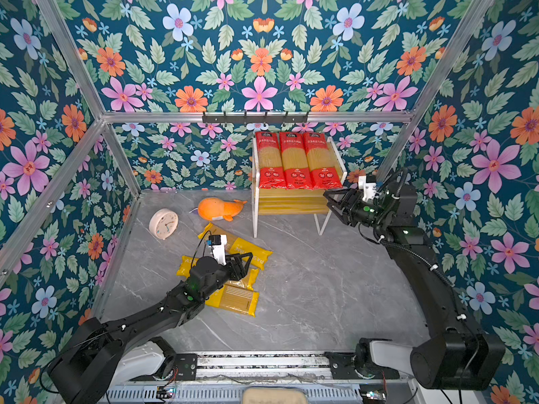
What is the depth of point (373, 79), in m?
0.85
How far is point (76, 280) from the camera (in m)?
0.85
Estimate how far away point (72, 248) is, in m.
0.83
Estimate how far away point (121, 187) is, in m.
1.16
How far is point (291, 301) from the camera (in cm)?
89.4
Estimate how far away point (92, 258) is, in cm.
94.3
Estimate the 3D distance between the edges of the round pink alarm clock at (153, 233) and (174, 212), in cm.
12.6
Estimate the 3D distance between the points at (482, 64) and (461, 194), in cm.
36.6
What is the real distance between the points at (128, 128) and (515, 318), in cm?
135.6
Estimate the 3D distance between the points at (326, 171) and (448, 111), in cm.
45.6
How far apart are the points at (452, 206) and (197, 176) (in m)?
1.00
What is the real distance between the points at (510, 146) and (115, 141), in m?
1.28
